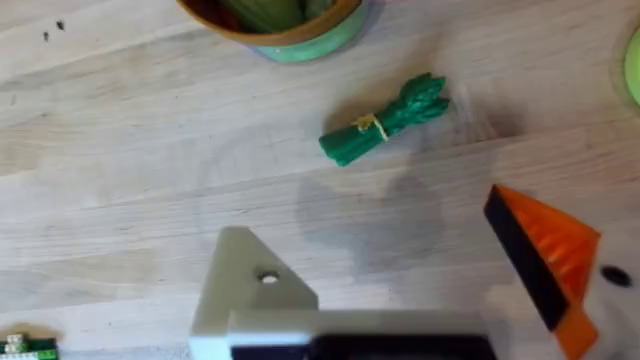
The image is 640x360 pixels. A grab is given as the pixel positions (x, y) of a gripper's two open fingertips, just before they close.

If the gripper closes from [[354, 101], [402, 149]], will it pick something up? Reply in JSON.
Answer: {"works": true}

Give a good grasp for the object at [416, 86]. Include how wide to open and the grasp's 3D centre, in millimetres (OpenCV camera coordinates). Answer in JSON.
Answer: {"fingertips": [[369, 98], [400, 148]], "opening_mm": 46, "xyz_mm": [52, -46, 282]}

